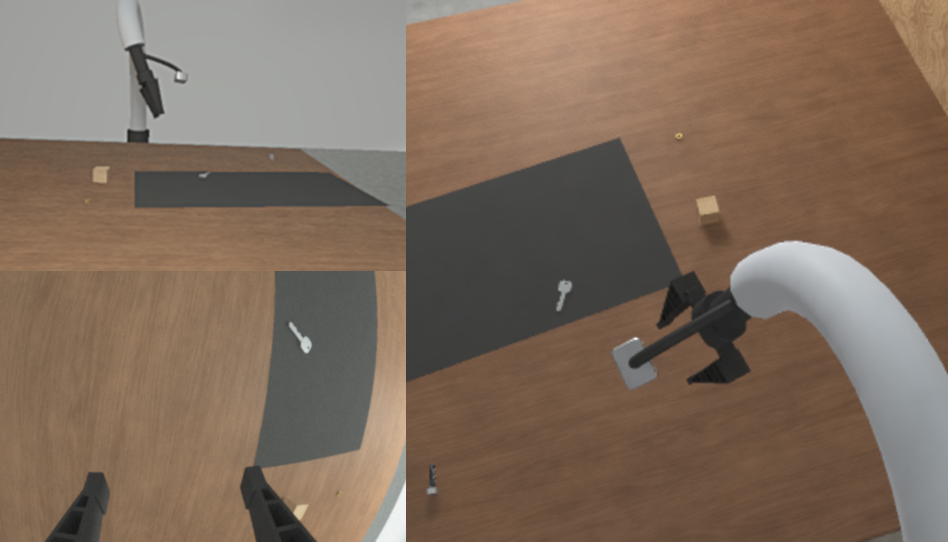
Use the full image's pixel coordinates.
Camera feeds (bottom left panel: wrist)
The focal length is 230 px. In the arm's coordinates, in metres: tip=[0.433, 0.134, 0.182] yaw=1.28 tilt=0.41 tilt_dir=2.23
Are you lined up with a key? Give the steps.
Key: pixel (303, 341)
Spot straight below the gripper: (141, 417)
Gap right in the picture: about 0.214 m
Gap up in the picture: about 0.079 m
Picture right, in the arm's axes = (cos(yaw), sin(yaw)) = (cos(1.28), sin(1.28)) = (0.287, 0.958)
Picture up, in the arm's axes = (-sin(yaw), cos(yaw)) = (-0.958, 0.287)
Move = gap right * picture right + gap up * picture up = 0.214 * (0.287, 0.958) + 0.079 * (-0.958, 0.287) = (-0.014, 0.228) m
New position = tip + move = (0.433, 0.134) + (-0.014, 0.228) = (0.419, 0.362) m
Length of the move = sqrt((-0.014)^2 + 0.228^2) = 0.228 m
Lined up (within 0.02 m)? 0.228 >= 0.02, so no
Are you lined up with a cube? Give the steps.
Cube: pixel (296, 506)
Spot straight below the gripper: (141, 417)
Gap right in the picture: about 0.214 m
Gap up in the picture: about -0.161 m
Picture right, in the arm's axes = (cos(yaw), sin(yaw)) = (cos(1.28), sin(1.28)) = (0.287, 0.958)
Picture up, in the arm's axes = (-sin(yaw), cos(yaw)) = (-0.958, 0.287)
Move = gap right * picture right + gap up * picture up = 0.214 * (0.287, 0.958) + (-0.161) * (-0.958, 0.287) = (0.216, 0.159) m
New position = tip + move = (0.433, 0.134) + (0.216, 0.159) = (0.649, 0.293) m
Length of the move = sqrt(0.216^2 + 0.159^2) = 0.268 m
Lined up (within 0.02 m)? 0.268 >= 0.02, so no
